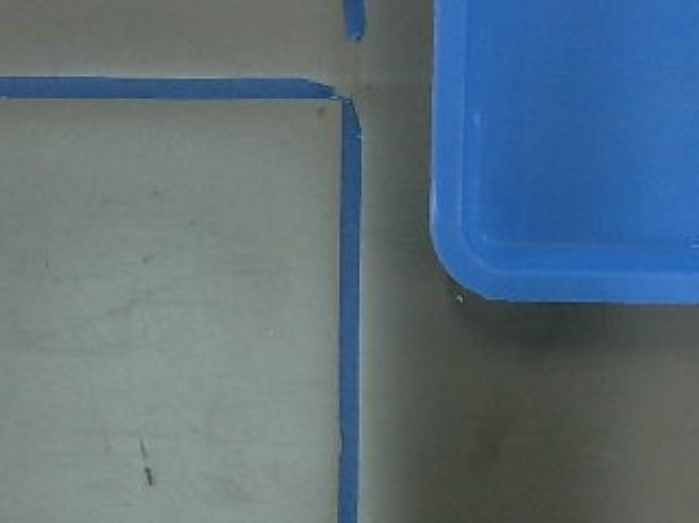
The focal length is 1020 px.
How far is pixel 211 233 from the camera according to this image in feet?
1.663

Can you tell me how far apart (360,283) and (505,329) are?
76 millimetres

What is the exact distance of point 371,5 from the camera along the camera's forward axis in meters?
0.495

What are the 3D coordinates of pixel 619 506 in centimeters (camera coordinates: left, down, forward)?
(-13.8, 12.5, 51.4)

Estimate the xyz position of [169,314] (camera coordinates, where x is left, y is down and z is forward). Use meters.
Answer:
(0.090, 0.027, 0.511)

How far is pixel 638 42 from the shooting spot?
0.491m

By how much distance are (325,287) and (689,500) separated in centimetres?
21.5

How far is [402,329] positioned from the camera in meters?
0.508

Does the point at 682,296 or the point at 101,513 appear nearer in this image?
the point at 682,296

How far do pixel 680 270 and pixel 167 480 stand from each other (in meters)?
0.275

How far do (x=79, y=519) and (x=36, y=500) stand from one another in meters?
0.025

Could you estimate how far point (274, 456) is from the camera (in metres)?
0.516

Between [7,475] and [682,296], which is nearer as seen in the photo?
[682,296]

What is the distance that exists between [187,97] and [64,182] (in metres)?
0.075

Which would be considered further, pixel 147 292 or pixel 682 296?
pixel 147 292

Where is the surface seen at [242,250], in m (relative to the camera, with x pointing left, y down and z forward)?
(0.053, -0.005, 0.507)

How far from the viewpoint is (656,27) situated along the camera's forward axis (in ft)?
1.607

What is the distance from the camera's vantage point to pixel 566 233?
19.68 inches

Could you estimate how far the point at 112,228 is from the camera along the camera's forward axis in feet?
1.667

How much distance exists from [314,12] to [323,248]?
114mm

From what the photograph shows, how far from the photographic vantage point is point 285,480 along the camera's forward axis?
20.36 inches
